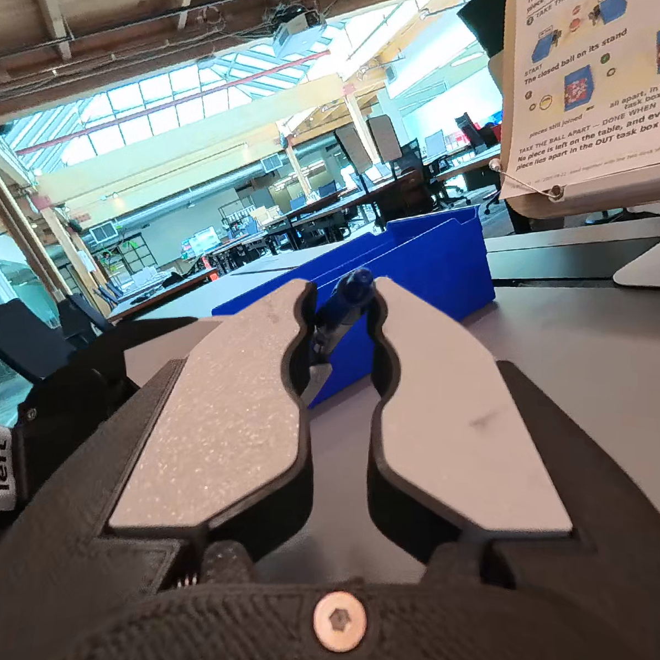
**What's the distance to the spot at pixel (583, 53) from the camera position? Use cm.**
31.0 centimeters

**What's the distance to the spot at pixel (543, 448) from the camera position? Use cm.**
7.5 centimeters

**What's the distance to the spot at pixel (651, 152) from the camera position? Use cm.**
26.4 centimeters

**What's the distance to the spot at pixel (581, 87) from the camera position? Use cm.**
31.1 centimeters

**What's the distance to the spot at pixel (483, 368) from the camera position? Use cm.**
9.2 centimeters

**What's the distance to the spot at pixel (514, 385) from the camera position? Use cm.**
8.8 centimeters

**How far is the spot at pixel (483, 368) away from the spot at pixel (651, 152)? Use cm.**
26.8 centimeters

